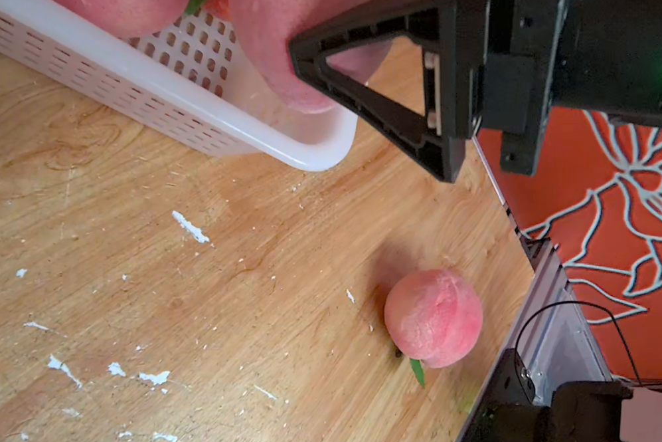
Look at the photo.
Query: Is the peach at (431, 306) too wide for a 10 cm grip?
A. No
B. Yes
Result: A
Query: Keeping the camera still, which direction would the peach have to move to be centred left-to-right in the image? Choose left or right.
A. left
B. right
Result: A
